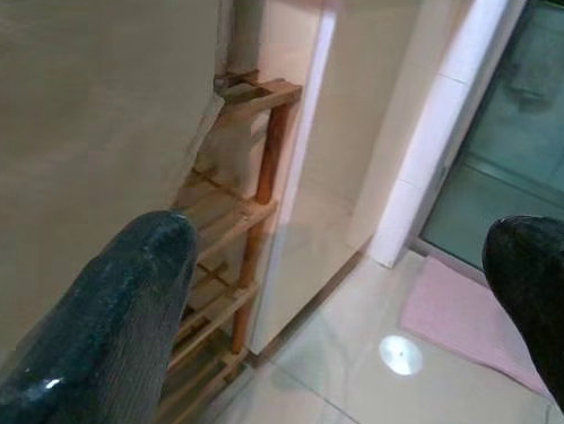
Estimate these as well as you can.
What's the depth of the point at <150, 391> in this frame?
80 millimetres, roughly.
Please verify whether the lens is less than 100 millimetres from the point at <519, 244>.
yes
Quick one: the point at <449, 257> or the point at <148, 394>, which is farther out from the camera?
It would be the point at <449, 257>.
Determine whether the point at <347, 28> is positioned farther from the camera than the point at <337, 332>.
no
